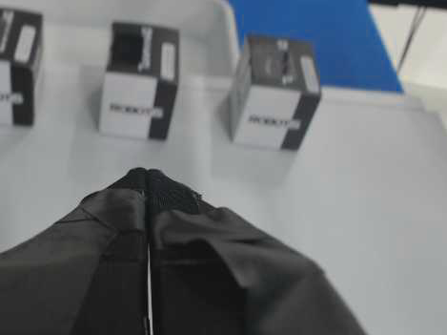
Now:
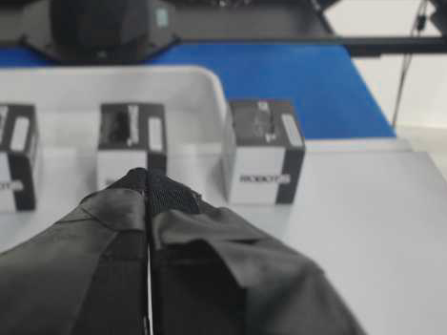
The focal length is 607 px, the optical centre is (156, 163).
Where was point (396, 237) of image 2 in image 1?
[397, 196]
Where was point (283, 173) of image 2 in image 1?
[294, 118]
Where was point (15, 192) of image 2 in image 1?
[14, 105]
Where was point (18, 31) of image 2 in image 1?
out of view
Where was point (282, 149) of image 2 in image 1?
[297, 93]
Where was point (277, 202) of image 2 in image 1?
[283, 147]
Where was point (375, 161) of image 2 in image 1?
[385, 116]
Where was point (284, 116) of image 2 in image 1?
[303, 59]
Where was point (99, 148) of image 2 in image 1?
[108, 69]
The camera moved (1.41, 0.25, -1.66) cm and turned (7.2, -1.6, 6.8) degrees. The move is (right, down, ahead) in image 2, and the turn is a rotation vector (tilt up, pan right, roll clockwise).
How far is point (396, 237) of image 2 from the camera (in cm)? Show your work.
Match in image 1: (397, 196)
Lens distortion: small
Corrected for the turn = (397, 196) rotated by (-7.2, 1.6, -6.8) degrees = (427, 243)
Parallax in x = 427 − 396 = 31 px
Pixels from centre = 427 − 156 = 271 px
Depth = (focal length × move right − pixels from centre × move ahead) ÷ parallax = (607 × 1.41 − 271 × (-1.66)) ÷ 31 = (855.87 − (-449.86)) ÷ 31 = 1305.73 ÷ 31 = 42.1 cm
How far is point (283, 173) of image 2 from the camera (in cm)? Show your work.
Match in image 1: (294, 118)
Lens distortion: small
Corrected for the turn = (294, 118) rotated by (-7.2, 1.6, -6.8) degrees = (310, 177)
Parallax in x = 310 − 283 = 27 px
Pixels from centre = 310 − 156 = 154 px
Depth = (focal length × move right − pixels from centre × move ahead) ÷ parallax = (607 × 1.41 − 154 × (-1.66)) ÷ 27 = (855.87 − (-255.64)) ÷ 27 = 1111.51 ÷ 27 = 41.2 cm
